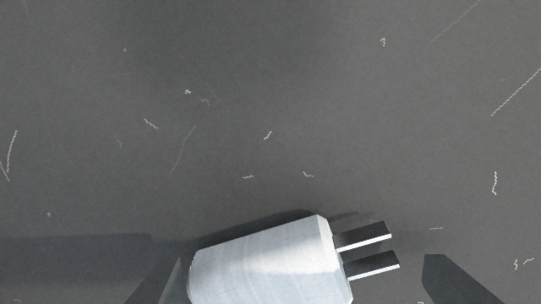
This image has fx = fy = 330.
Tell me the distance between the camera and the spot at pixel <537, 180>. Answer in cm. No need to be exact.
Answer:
Roughly 10 cm.
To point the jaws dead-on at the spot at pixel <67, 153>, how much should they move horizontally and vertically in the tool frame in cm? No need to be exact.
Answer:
Shift 7 cm to the left and 3 cm up.
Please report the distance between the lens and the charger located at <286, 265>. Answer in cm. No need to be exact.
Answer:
Estimated at 9 cm.
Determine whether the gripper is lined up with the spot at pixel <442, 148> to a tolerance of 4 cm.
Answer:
nope
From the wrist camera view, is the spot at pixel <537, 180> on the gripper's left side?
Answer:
nope
